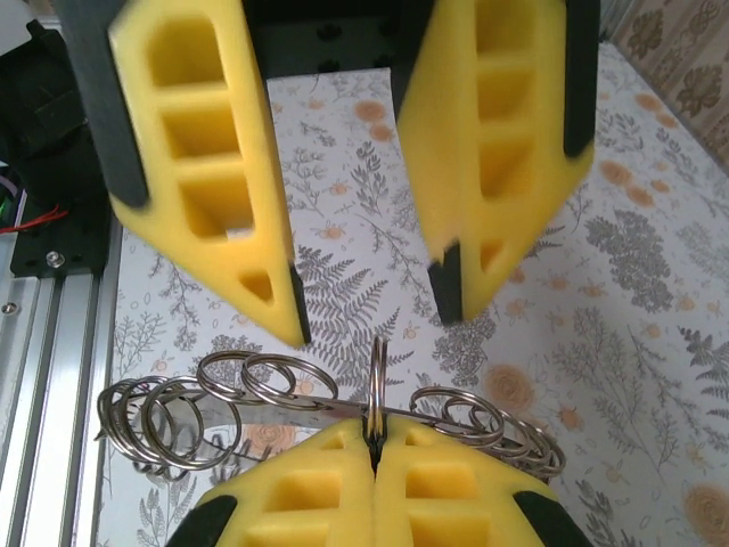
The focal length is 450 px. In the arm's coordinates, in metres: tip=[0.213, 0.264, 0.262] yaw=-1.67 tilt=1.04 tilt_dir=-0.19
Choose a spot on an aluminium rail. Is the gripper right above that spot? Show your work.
Aluminium rail: pixel (57, 343)
Spot straight below the gripper: (320, 532)
Error right in the image ≈ -0.213 m
Error up in the image ≈ 0.130 m
Image right, in the arm's axes = (cos(yaw), sin(yaw)) = (cos(-1.67), sin(-1.67)) = (-0.099, -0.995)
Image up, in the arm's axes = (-sin(yaw), cos(yaw)) = (0.995, -0.099)
Move = error right * image right + error up * image up = -0.213 * (-0.099, -0.995) + 0.130 * (0.995, -0.099) = (0.150, 0.199) m
Target = tip + move = (0.213, 0.264) + (0.150, 0.199) = (0.363, 0.463) m
Length of the move = sqrt(0.150^2 + 0.199^2) = 0.249 m
Lined up (within 0.02 m)? 0.249 >= 0.02, so no
